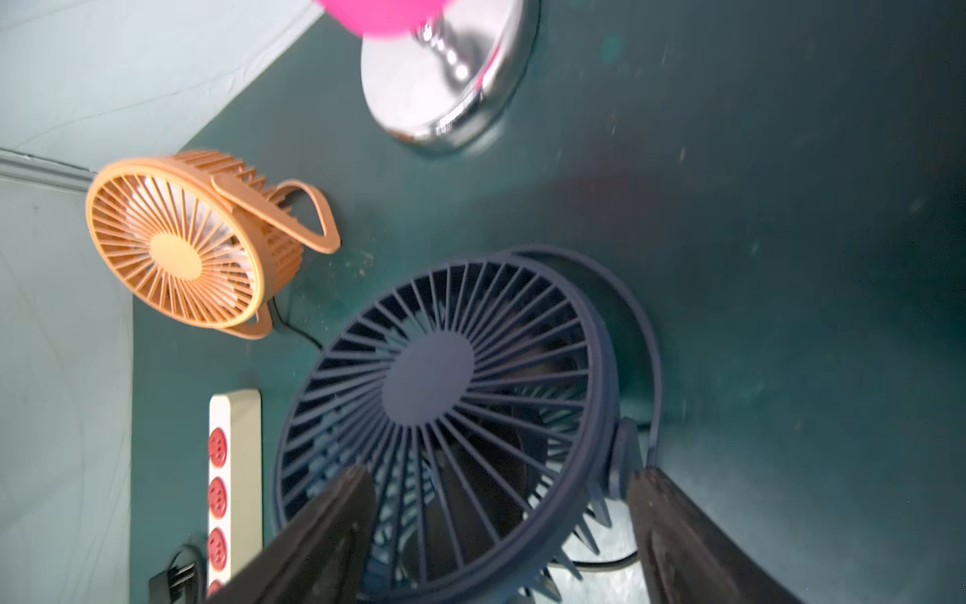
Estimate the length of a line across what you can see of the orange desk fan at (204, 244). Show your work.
True span ≈ 13.9 cm
Edges: (176, 320), (236, 159)
Apparent span = √((236 - 176)² + (320 - 159)²) = 172 px
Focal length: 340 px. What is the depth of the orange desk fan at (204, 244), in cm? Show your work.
Distance = focal length × true span / apparent span = 340 × 13.9 / 172 = 27.5 cm
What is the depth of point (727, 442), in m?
0.156
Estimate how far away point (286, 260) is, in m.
0.297
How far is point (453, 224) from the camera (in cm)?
24.5
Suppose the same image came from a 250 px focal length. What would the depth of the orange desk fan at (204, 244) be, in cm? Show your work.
Distance = focal length × true span / apparent span = 250 × 13.9 / 172 = 20.2 cm
